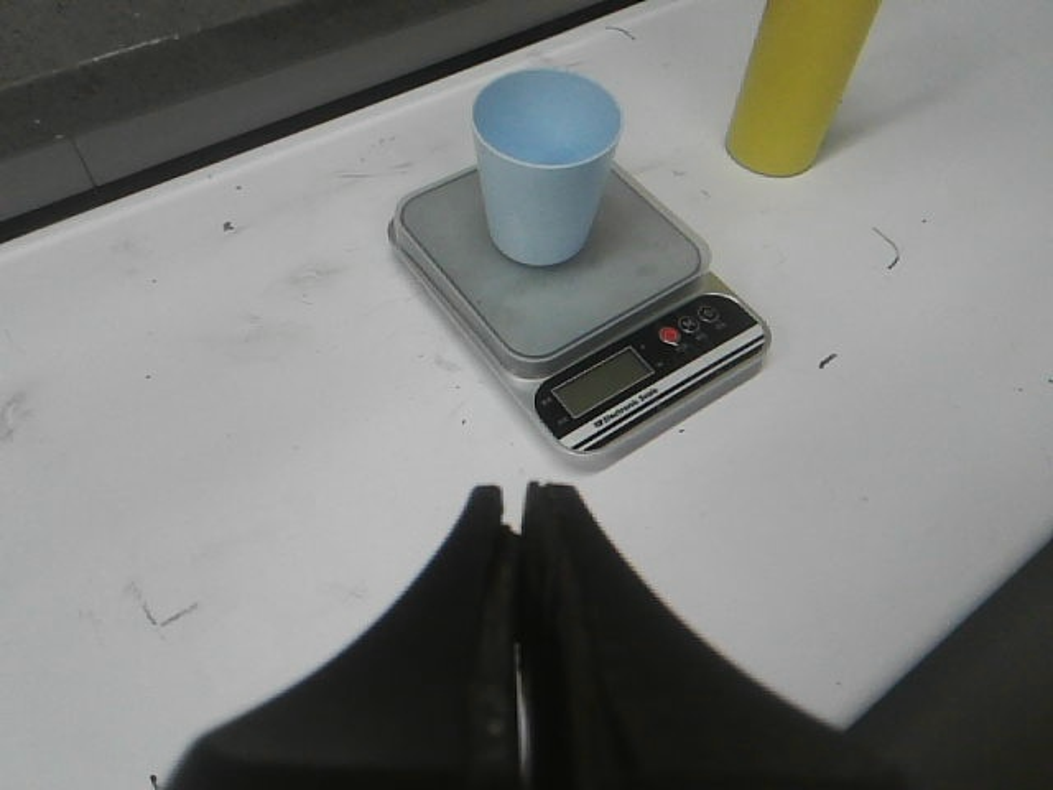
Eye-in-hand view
Input: How about the cup @ column 547, row 124, does it exceed 3 cm across? (Y/N)
Output: Y
Input: real length of the cup @ column 547, row 124?
Output: 10.0 cm
Input: Camera distance of the scale @ column 612, row 341?
Output: 44.1 cm
